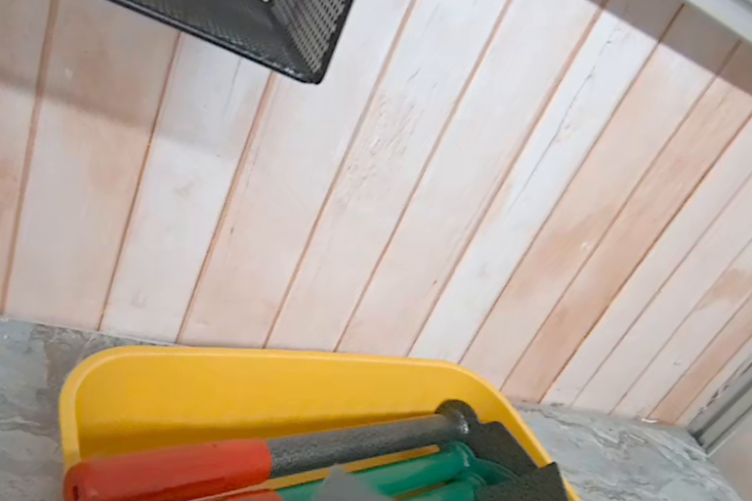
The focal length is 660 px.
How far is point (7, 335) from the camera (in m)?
0.45
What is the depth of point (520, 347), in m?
0.68
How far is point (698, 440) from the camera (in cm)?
83.6
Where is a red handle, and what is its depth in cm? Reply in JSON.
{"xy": [114, 486], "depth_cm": 29.1}
